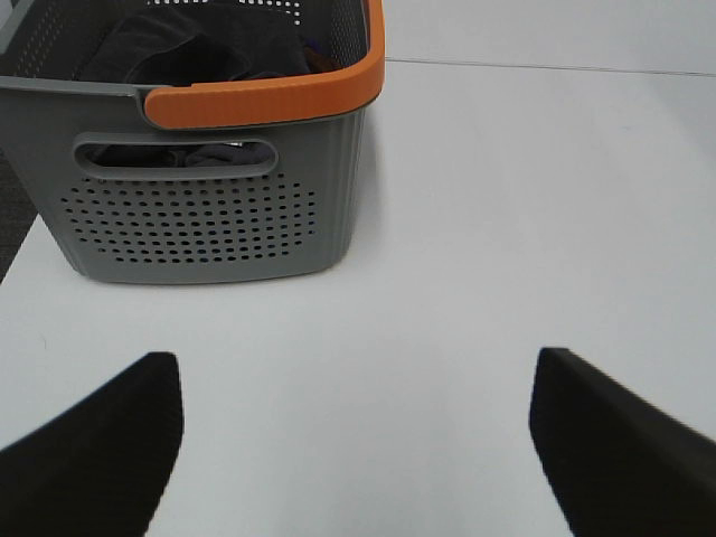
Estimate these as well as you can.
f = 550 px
| deeper of the slot handle located at (173, 154) and the towel located at (201, 50) | the towel |
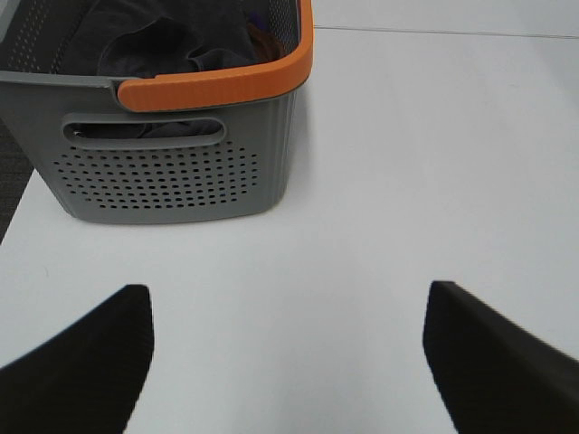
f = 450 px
| deeper of the dark grey towel located at (171, 41) and the spot at pixel (253, 124) | the dark grey towel located at (171, 41) |
